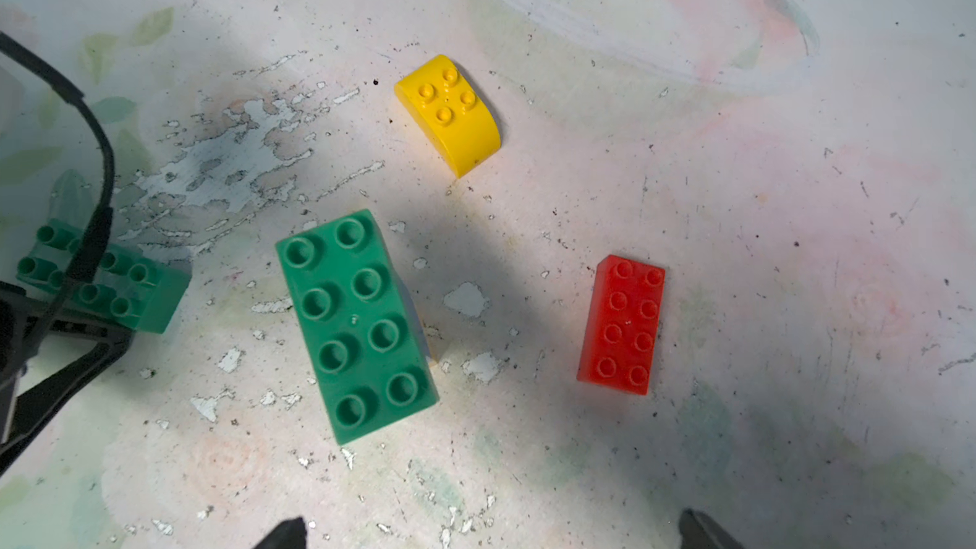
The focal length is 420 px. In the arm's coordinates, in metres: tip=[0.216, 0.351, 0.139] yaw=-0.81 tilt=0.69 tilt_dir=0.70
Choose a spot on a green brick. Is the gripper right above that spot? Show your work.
Green brick: at (360, 322)
Going straight down, the gripper lands at: (472, 456)
Gap right in the image ≈ -0.038 m
Gap up in the image ≈ 0.049 m
Image right, in the arm's axes = (cos(yaw), sin(yaw)) = (cos(-0.81), sin(-0.81)) = (0.689, -0.724)
Image up, in the arm's axes = (-sin(yaw), cos(yaw)) = (0.724, 0.689)
Move = gap right × image right + gap up × image up = -0.038 × (0.689, -0.724) + 0.049 × (0.724, 0.689) = (0.009, 0.061) m
Goal = tip + move = (0.216, 0.351) + (0.009, 0.061) = (0.225, 0.412) m
Length of the move = √(0.009² + 0.061²) = 0.062 m
Lined up (within 0.02 m)? 0.062 ≥ 0.02, so no
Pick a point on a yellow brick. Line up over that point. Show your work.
Yellow brick: at (437, 95)
Going straight down, the gripper lands at: (472, 456)
Gap right in the image ≈ -0.022 m
Gap up in the image ≈ 0.180 m
Image right, in the arm's axes = (cos(yaw), sin(yaw)) = (cos(-0.81), sin(-0.81)) = (0.689, -0.724)
Image up, in the arm's axes = (-sin(yaw), cos(yaw)) = (0.724, 0.689)
Move = gap right × image right + gap up × image up = -0.022 × (0.689, -0.724) + 0.180 × (0.724, 0.689) = (0.115, 0.140) m
Goal = tip + move = (0.216, 0.351) + (0.115, 0.140) = (0.331, 0.491) m
Length of the move = √(0.115² + 0.140²) = 0.181 m
Lined up to begin with (within 0.02 m)? 0.181 ≥ 0.02, so no
